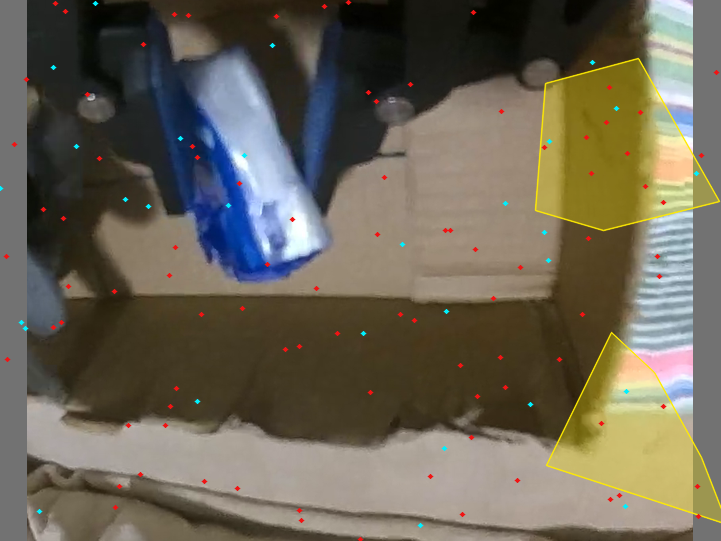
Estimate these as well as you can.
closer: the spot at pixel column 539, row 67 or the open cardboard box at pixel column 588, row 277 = spot at pixel column 539, row 67
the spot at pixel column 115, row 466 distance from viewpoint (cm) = 32.6
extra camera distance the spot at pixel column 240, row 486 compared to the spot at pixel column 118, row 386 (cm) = 15.3
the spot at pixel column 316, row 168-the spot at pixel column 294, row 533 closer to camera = spot at pixel column 316, row 168
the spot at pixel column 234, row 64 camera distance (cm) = 10.2
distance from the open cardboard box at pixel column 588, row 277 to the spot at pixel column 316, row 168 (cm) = 8.5
